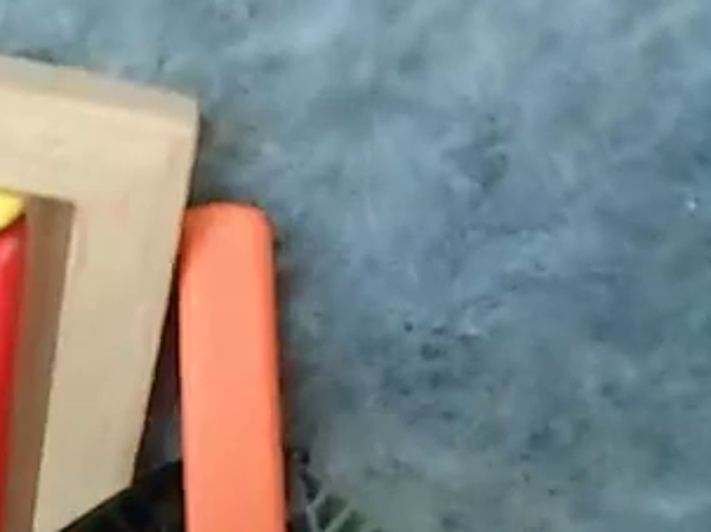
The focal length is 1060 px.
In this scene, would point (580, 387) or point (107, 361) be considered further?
point (580, 387)

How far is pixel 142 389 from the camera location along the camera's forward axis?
0.341 ft

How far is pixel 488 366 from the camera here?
0.118m

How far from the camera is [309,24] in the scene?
9.7 centimetres

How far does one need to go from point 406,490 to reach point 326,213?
3.8 cm

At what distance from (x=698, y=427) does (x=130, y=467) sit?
65 millimetres

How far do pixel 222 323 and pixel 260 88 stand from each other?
22 millimetres

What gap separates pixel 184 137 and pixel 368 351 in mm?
35

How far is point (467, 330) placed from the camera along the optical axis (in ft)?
0.380

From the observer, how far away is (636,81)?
10.4cm

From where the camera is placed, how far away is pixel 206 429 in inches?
3.92

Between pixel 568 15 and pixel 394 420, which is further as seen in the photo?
pixel 394 420

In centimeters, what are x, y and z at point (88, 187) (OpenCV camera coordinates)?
(-2.3, -0.7, 9.2)

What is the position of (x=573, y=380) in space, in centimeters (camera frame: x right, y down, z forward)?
(2.4, 1.3, 12.1)

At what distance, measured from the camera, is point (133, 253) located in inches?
3.79

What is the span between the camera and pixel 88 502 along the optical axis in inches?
4.32

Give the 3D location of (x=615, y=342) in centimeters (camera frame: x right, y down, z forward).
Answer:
(2.8, 0.8, 11.9)

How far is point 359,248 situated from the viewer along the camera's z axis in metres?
0.109

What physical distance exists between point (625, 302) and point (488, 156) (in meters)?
0.024
